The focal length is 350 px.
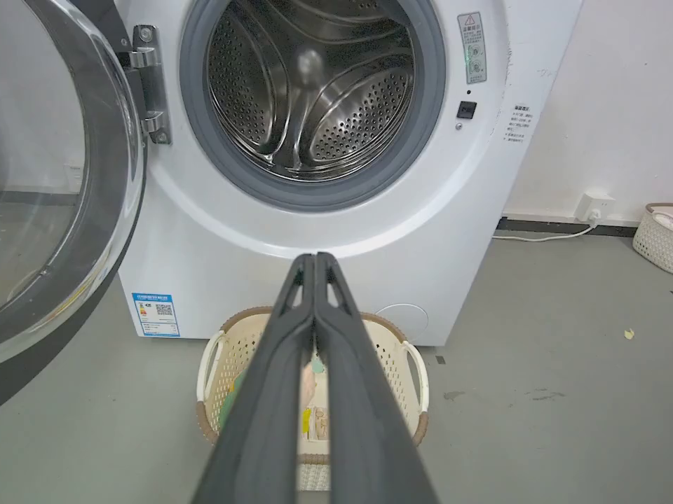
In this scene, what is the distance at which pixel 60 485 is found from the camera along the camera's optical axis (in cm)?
45.2

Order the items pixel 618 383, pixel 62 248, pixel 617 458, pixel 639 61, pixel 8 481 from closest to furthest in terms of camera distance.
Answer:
pixel 62 248 < pixel 8 481 < pixel 617 458 < pixel 618 383 < pixel 639 61

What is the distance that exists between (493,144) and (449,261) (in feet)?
0.65

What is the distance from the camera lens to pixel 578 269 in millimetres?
1043

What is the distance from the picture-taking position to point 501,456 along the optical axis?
56.3cm

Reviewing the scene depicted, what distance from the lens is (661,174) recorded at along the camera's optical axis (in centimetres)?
110.8

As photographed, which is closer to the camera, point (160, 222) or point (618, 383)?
point (160, 222)

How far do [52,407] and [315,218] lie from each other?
1.772 ft

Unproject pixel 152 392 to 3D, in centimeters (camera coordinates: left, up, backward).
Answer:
(32.1, -24.5, -58.0)

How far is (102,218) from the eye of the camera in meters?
0.30

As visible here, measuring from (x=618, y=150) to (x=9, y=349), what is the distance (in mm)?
1437

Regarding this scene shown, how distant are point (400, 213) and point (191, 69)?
0.35m

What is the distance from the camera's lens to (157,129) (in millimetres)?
418

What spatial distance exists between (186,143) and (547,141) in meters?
1.03

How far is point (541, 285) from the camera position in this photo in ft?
3.16

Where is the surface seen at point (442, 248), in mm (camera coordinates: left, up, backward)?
(-169, 6, -555)

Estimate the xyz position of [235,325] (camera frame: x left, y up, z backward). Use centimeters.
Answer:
(16.1, -11.8, -53.7)

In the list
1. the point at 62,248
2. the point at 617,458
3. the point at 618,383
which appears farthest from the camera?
the point at 618,383

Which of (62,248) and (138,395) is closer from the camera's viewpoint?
(62,248)

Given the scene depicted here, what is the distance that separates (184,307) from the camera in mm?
596

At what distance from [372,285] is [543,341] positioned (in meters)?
0.47

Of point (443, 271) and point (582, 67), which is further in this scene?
point (582, 67)

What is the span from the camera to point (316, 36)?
0.66m
